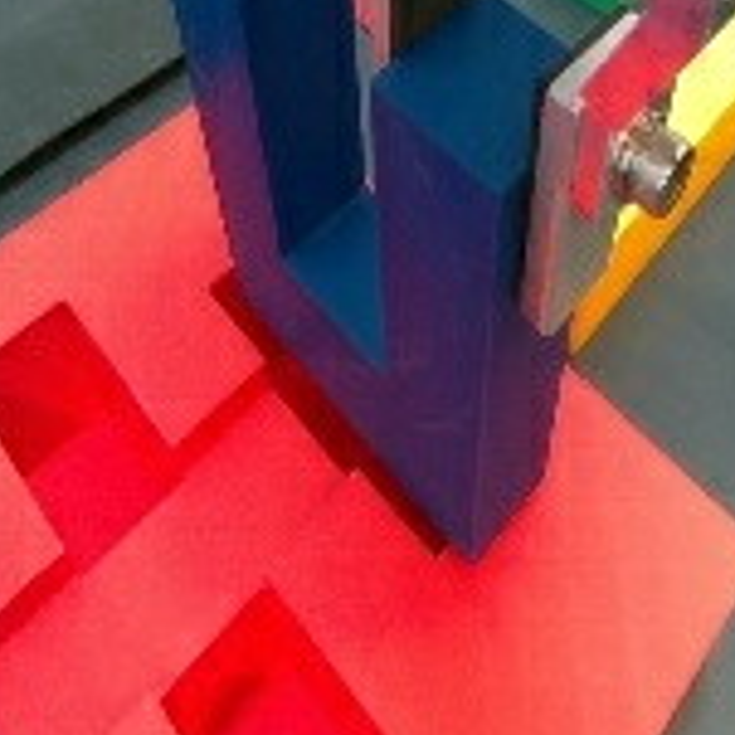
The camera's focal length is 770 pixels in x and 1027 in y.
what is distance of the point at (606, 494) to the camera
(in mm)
207
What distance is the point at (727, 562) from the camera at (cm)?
19.5
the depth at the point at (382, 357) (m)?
0.197
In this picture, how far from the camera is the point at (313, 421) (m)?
0.245
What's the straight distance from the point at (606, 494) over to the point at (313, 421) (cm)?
9.2
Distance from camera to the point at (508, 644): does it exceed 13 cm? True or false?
true
